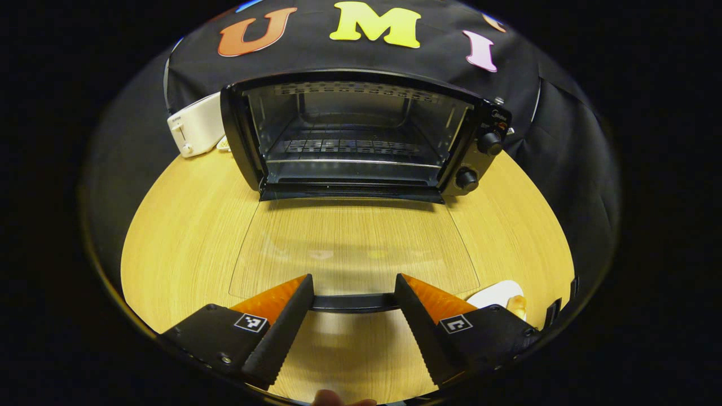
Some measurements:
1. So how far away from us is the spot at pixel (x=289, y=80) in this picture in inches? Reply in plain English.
4.5 in from the camera.
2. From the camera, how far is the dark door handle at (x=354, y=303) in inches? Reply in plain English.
About 5.6 in.
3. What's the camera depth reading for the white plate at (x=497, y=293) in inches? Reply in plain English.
I'd estimate 6.1 in.
